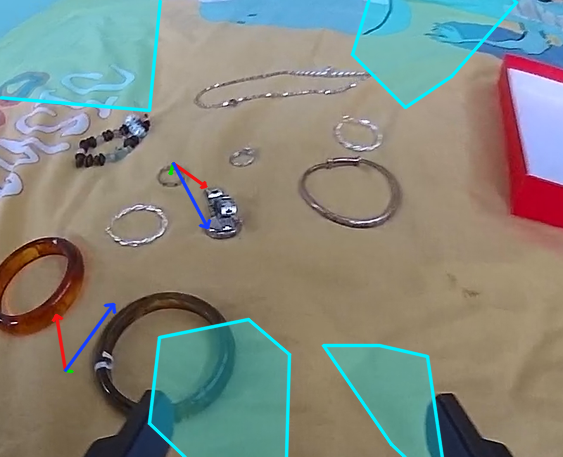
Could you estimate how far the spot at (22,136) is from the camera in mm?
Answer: 389 millimeters
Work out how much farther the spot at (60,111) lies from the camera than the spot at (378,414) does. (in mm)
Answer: 228 millimeters
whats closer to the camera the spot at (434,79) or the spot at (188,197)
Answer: The spot at (188,197)
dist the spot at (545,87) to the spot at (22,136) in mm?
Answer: 543 millimeters
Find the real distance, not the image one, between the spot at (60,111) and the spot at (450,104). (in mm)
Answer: 398 millimeters
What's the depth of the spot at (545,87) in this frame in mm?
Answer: 377 millimeters
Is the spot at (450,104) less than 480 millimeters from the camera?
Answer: Yep
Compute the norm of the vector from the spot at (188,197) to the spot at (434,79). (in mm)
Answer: 277 millimeters
